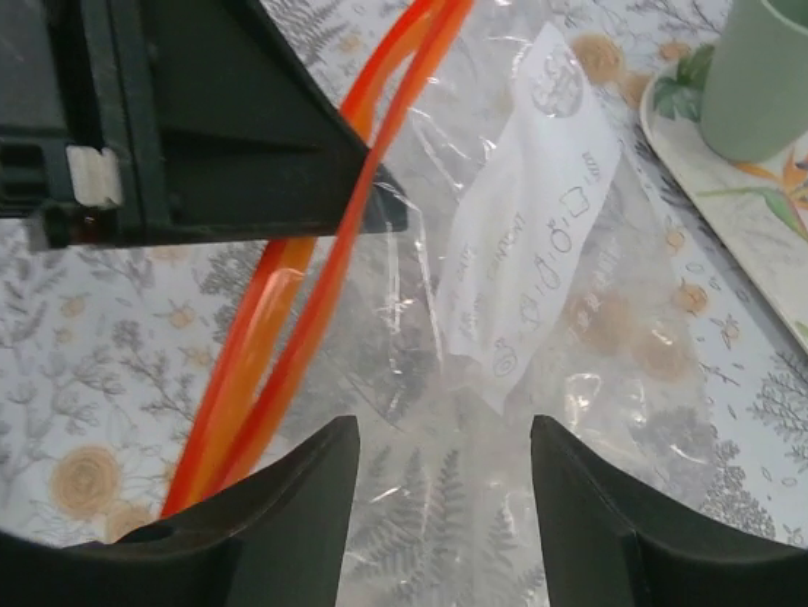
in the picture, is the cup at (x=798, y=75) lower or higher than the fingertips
higher
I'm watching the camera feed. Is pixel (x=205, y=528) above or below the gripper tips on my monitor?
below
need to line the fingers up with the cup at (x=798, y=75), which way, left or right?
right
